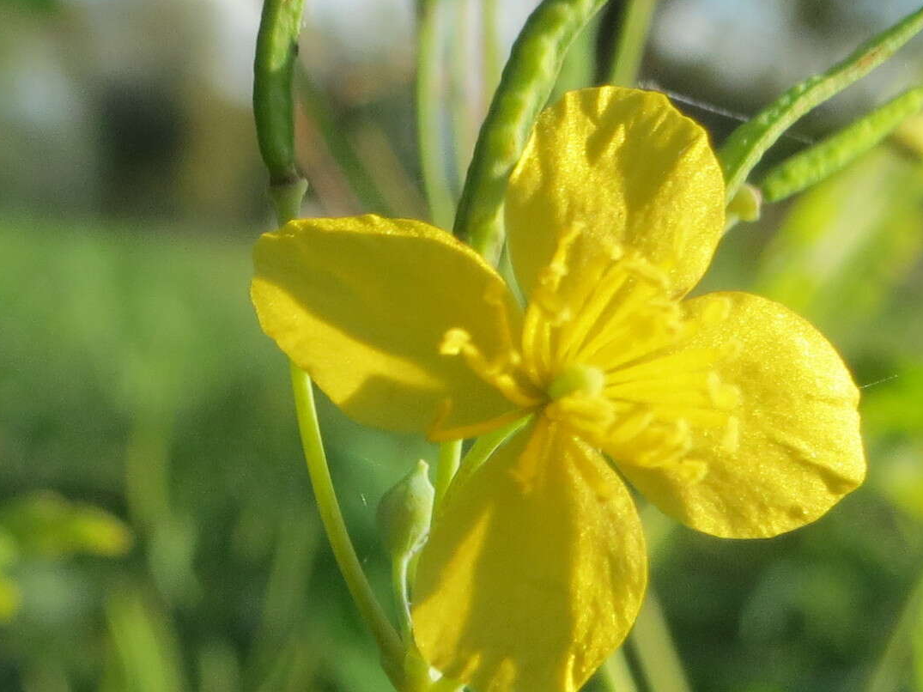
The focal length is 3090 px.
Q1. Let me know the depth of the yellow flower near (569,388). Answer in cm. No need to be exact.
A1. Approx. 10 centimetres

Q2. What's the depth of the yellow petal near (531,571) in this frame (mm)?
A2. Approx. 103 millimetres

